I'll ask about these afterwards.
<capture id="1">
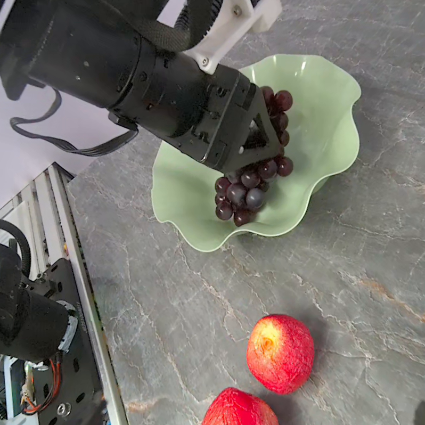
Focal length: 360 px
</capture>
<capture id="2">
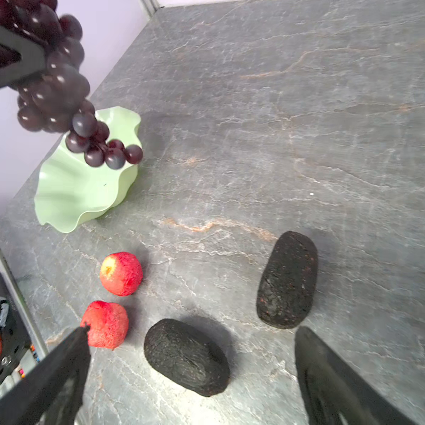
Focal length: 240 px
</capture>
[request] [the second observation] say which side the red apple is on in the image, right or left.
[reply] Left.
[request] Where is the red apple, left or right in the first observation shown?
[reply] Right.
